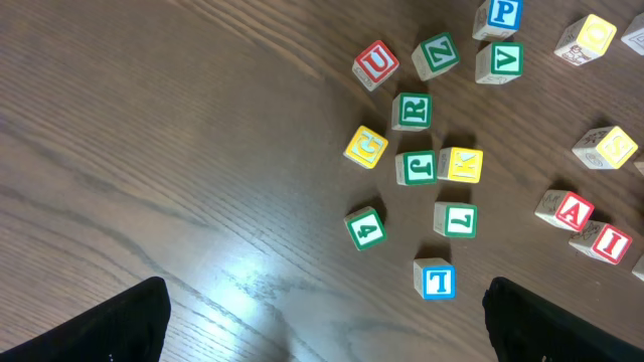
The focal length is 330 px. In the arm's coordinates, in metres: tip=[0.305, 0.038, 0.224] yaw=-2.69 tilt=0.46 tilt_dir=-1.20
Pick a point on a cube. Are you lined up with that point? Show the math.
Cube: pixel (367, 145)
Going straight down, the gripper lands at: (314, 214)
Gap right in the picture ~ 0.048 m
Gap up in the picture ~ 0.067 m
Picture right, in the arm's axes = (cos(yaw), sin(yaw)) = (cos(-2.69), sin(-2.69)) = (-0.900, -0.436)
Picture up, in the arm's axes = (-sin(yaw), cos(yaw)) = (0.436, -0.900)
Move = gap right * picture right + gap up * picture up = 0.048 * (-0.900, -0.436) + 0.067 * (0.436, -0.900) = (-0.014, -0.081) m
Target = tip + move = (0.305, 0.038) + (-0.014, -0.081) = (0.291, -0.043) m
Distance to move = sqrt((-0.014)**2 + (-0.081)**2) = 0.082 m
Lined up (within 0.02 m)? 0.082 >= 0.02, so no
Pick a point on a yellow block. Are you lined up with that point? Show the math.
Yellow block: pixel (598, 31)
Going straight down, the gripper lands at: (314, 214)
Gap right in the picture ~ 0.260 m
Gap up in the picture ~ 0.174 m
Picture right, in the arm's axes = (cos(yaw), sin(yaw)) = (cos(-2.69), sin(-2.69)) = (-0.900, -0.436)
Picture up, in the arm's axes = (-sin(yaw), cos(yaw)) = (0.436, -0.900)
Move = gap right * picture right + gap up * picture up = 0.260 * (-0.900, -0.436) + 0.174 * (0.436, -0.900) = (-0.158, -0.270) m
Target = tip + move = (0.305, 0.038) + (-0.158, -0.270) = (0.147, -0.232) m
Distance to move = sqrt((-0.158)**2 + (-0.270)**2) = 0.313 m
Lined up (within 0.02 m)? 0.313 >= 0.02, so no
